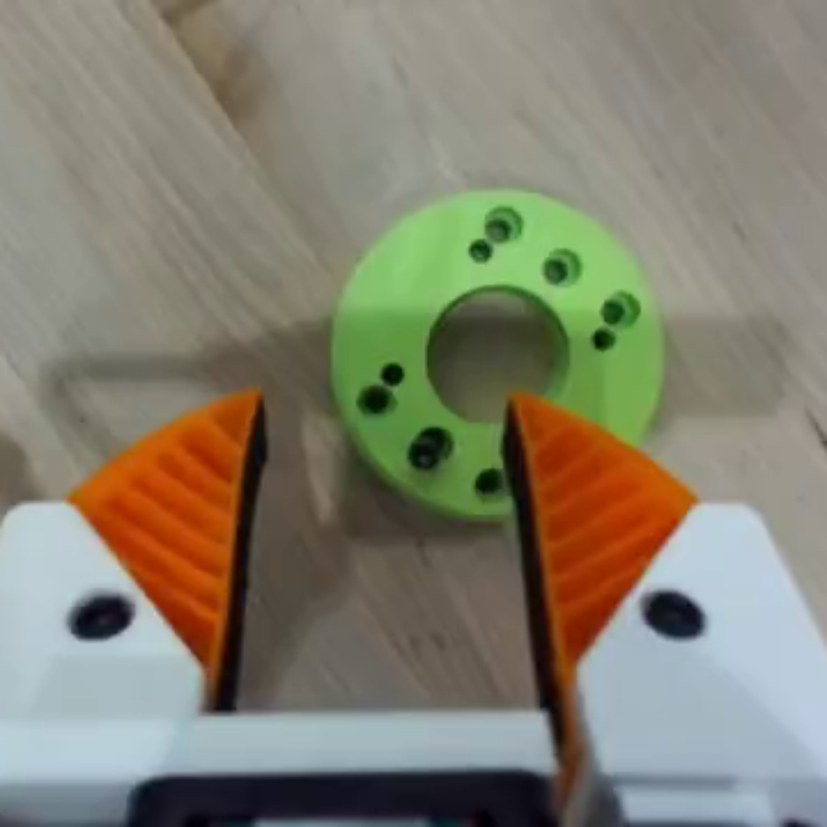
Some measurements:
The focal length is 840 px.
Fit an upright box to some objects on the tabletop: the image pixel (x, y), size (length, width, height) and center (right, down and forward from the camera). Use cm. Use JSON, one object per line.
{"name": "green ring", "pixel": [600, 306], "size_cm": [8.6, 7.9, 2.1], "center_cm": [2.0, -1.9, 23.3]}

